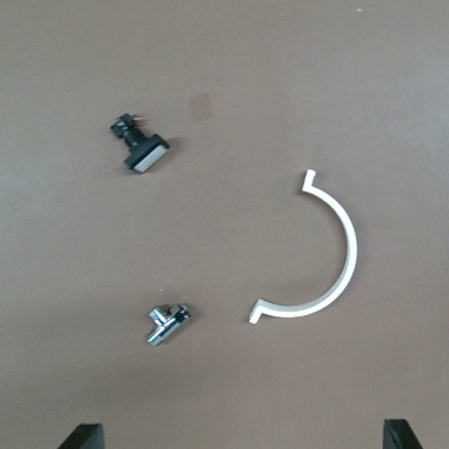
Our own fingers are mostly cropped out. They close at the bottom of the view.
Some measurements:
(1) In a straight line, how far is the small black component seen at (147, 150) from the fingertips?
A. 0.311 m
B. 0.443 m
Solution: B
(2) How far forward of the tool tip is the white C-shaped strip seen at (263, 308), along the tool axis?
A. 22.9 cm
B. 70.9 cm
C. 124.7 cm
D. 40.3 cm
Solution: D
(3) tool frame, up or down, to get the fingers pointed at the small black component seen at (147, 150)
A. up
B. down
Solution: A
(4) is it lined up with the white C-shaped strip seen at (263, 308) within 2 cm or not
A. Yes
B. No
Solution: B
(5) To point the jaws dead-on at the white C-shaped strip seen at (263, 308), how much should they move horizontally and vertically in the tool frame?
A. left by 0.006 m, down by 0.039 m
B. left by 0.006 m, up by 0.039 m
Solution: A
